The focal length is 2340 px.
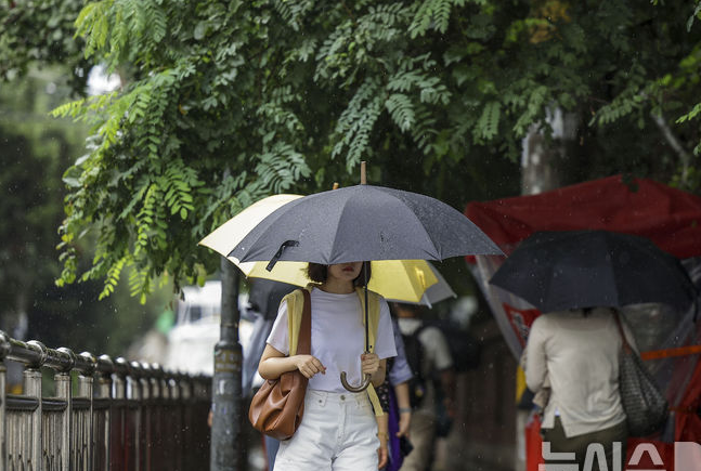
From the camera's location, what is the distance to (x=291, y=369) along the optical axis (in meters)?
10.6

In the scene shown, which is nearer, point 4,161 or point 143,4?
point 143,4

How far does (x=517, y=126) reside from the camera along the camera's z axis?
1599 cm

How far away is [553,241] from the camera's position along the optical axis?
15946mm

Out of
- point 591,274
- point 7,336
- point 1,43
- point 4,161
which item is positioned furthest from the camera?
point 4,161

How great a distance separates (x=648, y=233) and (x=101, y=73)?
244 inches

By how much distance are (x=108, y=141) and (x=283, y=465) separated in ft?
18.7

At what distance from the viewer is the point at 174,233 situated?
17.0 meters

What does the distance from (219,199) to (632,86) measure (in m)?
2.98

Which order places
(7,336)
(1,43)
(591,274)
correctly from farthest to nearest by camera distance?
(1,43)
(591,274)
(7,336)

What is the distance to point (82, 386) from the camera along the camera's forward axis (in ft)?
39.6

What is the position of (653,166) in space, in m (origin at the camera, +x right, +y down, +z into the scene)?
(2.88, -0.66, 22.29)

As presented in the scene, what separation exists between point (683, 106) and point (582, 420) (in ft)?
8.67

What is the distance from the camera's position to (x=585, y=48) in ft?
53.6

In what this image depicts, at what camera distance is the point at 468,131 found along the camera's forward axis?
667 inches

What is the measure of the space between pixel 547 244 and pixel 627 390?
1368 mm

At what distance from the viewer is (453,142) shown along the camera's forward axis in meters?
16.5

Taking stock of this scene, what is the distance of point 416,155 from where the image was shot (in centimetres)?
1966

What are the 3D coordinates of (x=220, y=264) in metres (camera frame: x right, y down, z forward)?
(-1.00, 0.22, 17.96)

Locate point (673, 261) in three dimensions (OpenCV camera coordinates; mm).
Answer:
(2172, 175, 15762)

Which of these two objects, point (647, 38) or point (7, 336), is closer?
point (7, 336)

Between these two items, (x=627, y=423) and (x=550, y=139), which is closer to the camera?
(x=627, y=423)

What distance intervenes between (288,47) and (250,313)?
160 inches
